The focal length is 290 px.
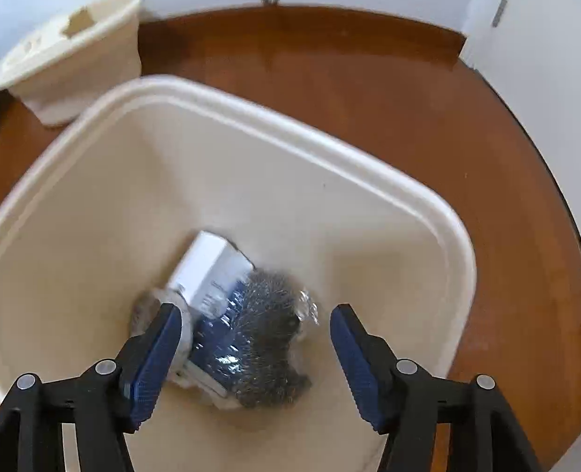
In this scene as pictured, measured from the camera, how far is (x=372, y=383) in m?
0.077

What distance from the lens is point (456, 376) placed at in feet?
1.144

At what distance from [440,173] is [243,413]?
52.4cm

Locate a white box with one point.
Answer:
(211, 267)

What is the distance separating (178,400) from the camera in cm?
26.4

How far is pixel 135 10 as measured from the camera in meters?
0.370

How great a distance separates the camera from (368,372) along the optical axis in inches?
3.14

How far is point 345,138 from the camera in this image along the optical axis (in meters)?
0.502

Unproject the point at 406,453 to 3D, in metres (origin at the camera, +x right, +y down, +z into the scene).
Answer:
(0.028, 0.048, 0.048)

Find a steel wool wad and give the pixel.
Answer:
(267, 328)

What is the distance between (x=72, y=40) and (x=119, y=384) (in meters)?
0.590

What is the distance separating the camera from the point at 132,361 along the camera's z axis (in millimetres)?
72

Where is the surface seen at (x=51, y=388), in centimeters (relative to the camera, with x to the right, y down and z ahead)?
(-6.8, 4.7, 5.4)

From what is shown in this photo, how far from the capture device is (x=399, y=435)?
0.053m

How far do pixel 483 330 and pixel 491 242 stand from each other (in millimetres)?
173
